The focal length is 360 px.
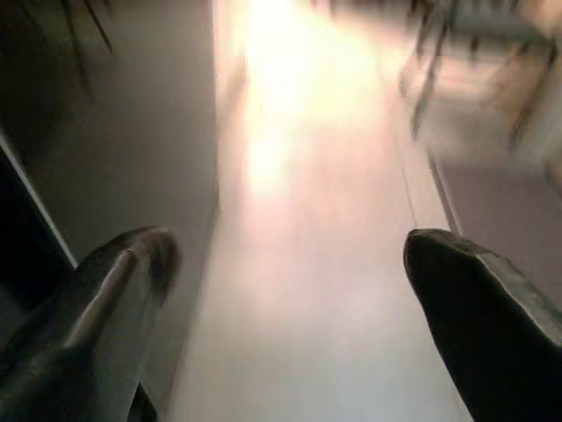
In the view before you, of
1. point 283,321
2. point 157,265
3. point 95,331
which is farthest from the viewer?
point 283,321

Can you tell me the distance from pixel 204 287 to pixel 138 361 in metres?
0.801

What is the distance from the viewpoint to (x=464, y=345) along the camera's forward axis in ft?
0.248

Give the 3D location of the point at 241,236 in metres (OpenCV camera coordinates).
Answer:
(-0.105, 0.078, 0.925)

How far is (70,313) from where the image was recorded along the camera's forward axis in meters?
0.061

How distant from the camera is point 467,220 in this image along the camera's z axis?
1009mm

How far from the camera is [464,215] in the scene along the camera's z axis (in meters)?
1.019

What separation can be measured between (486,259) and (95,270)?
8.0 cm

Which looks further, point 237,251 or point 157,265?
point 237,251

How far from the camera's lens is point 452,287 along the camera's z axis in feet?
0.261

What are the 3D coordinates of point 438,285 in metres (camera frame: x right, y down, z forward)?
(0.038, 0.019, 0.085)

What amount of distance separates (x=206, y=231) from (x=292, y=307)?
0.288 m

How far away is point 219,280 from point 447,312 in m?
0.817

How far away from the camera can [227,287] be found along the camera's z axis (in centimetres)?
85.7

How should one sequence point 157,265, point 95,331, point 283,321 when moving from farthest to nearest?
point 283,321
point 157,265
point 95,331

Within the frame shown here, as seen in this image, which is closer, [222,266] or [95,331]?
[95,331]

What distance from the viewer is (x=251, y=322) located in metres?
0.822

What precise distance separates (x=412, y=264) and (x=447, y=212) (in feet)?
3.401

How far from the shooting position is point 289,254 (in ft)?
2.980

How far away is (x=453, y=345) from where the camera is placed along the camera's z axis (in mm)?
78

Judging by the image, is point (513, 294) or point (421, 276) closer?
point (513, 294)

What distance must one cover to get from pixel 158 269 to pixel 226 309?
0.781 m

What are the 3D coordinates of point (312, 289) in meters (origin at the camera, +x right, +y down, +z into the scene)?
(0.075, 0.201, 0.865)
